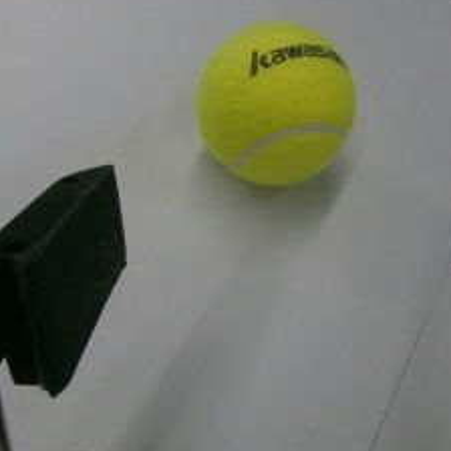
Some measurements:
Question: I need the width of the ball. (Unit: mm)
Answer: 63mm.

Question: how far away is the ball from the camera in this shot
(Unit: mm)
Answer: 158mm.

